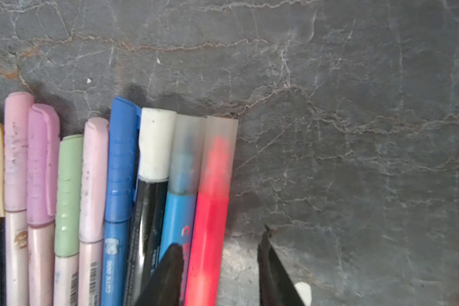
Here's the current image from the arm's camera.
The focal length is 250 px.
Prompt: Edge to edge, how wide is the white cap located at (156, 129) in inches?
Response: 0.6 inches.

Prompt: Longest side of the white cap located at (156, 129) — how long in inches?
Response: 1.3 inches.

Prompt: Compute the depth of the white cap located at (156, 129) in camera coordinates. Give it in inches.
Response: 4.6 inches.

